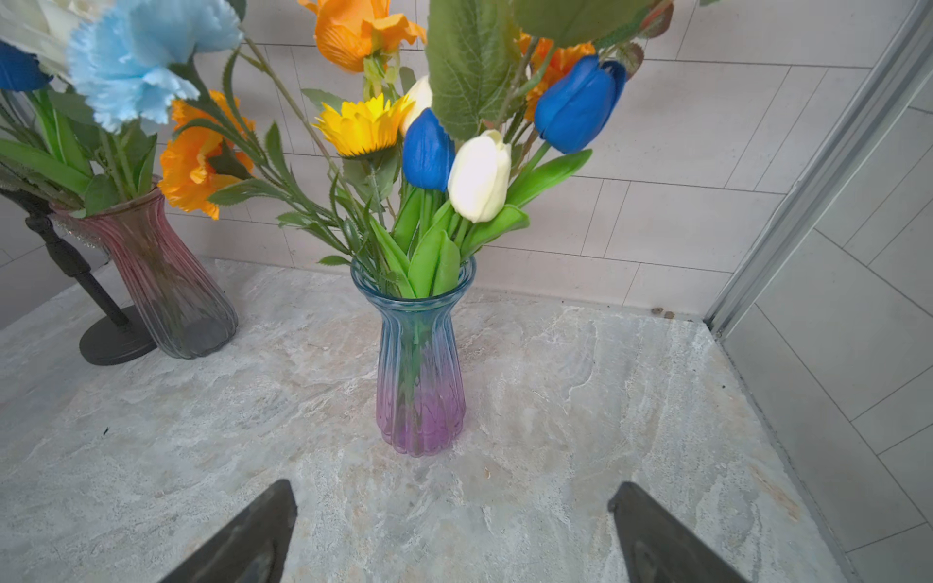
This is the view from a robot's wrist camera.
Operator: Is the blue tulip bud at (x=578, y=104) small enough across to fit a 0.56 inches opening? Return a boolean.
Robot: False
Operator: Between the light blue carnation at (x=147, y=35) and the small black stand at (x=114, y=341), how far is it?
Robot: 20.7 inches
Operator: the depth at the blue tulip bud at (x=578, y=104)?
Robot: 6.1 inches
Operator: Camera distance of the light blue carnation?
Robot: 5.2 inches
